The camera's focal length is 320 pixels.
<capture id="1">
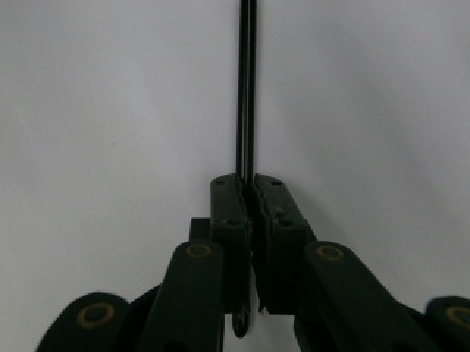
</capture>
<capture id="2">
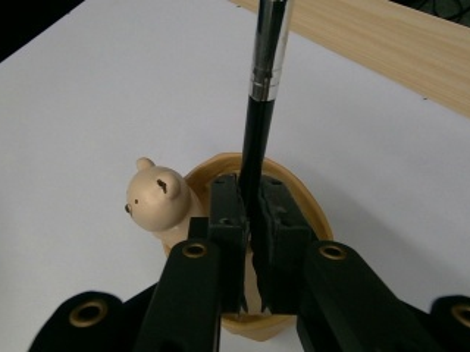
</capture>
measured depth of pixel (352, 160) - 22.1 centimeters
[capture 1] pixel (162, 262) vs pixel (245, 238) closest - pixel (245, 238)
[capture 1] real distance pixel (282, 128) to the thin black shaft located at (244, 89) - 1.9 centimeters
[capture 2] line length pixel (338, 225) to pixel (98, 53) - 30.0 centimeters
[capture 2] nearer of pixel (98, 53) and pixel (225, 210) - pixel (225, 210)
